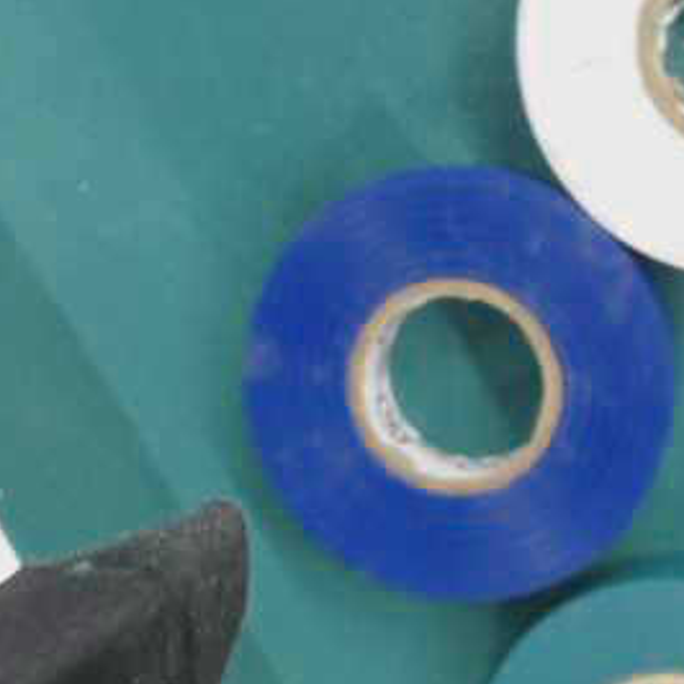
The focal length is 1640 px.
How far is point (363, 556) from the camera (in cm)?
28.9
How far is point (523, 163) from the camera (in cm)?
28.8
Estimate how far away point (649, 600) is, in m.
0.28
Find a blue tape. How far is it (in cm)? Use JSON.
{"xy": [500, 230], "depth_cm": 27.3}
